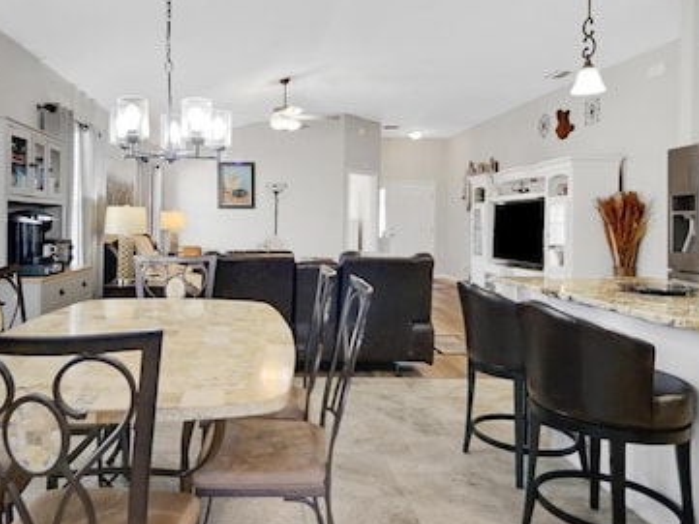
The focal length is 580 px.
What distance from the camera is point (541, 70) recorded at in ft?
20.0

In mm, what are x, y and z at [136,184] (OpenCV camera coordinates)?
(-2870, -1045, 7459)

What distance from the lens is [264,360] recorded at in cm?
160

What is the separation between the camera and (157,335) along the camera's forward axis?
98 cm

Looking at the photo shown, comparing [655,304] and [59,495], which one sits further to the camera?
[655,304]

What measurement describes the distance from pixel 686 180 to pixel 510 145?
4.28 m

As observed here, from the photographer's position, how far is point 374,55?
5632 millimetres

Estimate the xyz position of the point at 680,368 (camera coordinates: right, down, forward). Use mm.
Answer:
(1172, 374, 2219)

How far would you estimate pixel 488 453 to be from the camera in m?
3.11

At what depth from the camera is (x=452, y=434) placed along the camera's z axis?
334 cm

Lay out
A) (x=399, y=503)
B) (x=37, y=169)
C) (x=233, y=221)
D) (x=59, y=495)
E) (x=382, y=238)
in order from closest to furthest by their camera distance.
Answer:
1. (x=59, y=495)
2. (x=399, y=503)
3. (x=37, y=169)
4. (x=233, y=221)
5. (x=382, y=238)

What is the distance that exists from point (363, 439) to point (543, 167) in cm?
410

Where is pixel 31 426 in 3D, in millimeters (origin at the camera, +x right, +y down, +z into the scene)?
(-623, 321, 1091)

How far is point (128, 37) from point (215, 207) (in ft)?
15.1

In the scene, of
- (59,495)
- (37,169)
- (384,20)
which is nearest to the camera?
(59,495)

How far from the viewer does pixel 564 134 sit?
6.52 metres

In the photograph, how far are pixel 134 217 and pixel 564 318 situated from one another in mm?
4578

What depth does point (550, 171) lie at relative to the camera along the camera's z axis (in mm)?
6075

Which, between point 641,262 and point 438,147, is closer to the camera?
point 641,262

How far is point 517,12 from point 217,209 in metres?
5.48

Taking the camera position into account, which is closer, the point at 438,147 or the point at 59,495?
the point at 59,495

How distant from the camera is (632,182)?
18.2ft

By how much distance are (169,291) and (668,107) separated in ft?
14.7
